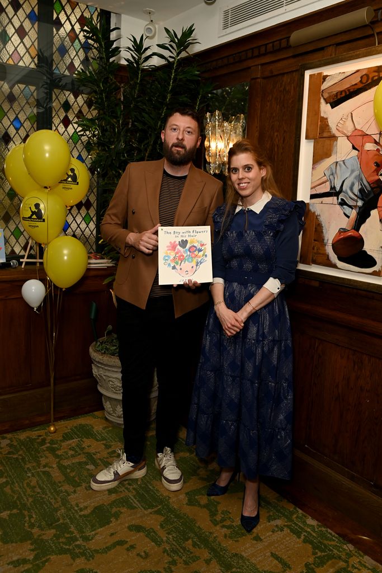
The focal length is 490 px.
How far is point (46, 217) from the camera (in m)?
2.723
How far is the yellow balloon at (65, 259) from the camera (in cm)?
278.9
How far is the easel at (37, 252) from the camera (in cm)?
309.4
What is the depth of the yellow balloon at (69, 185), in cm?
289.5
